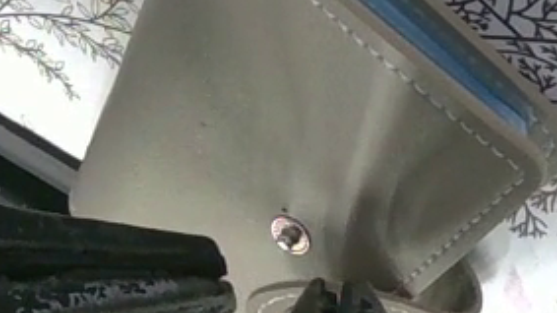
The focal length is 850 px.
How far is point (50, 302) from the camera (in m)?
0.12
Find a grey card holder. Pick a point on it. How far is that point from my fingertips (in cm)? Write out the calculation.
Where the fingertips would meet: at (340, 300), depth ~ 14.9 cm
Grey card holder: at (321, 130), depth ~ 14.0 cm
Forward = object depth - fingertip depth = 14.0 - 14.9 = -0.9 cm
Right of the fingertips ~ -0.3 cm
Down from the fingertips ~ -2.9 cm
Total distance = sqrt(forward**2 + right**2 + down**2) = sqrt((-0.9)**2 + (-0.3)**2 + (-2.9)**2) = 3.1 cm
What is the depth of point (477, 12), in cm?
14.0
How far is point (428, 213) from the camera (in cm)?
13.9
